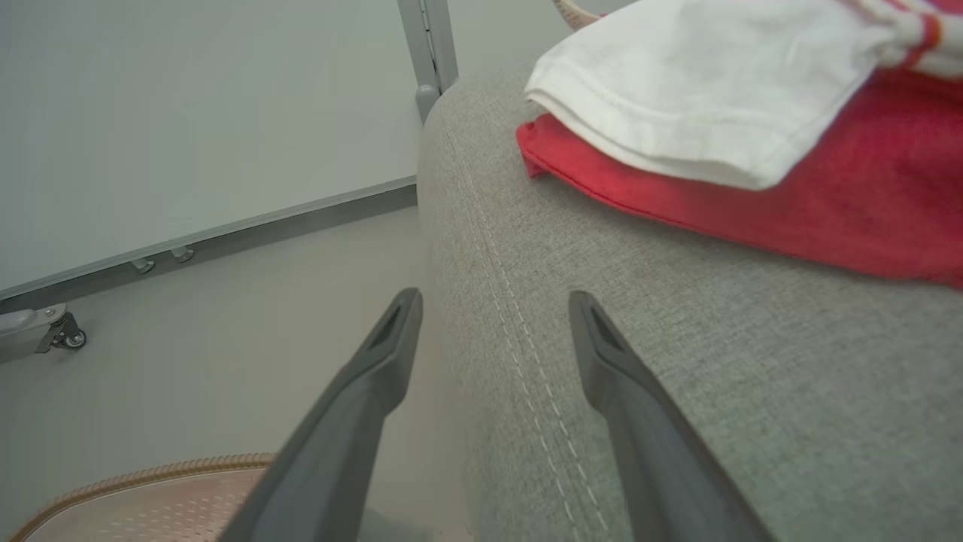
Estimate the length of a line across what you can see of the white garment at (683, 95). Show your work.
Actual size ≈ 10.7 cm
Edge pixels: (525, 95), (853, 95)
Size in pixels = 853 − 525 = 328 px
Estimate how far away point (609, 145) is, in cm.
13.8
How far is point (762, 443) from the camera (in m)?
0.086
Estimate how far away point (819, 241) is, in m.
0.101
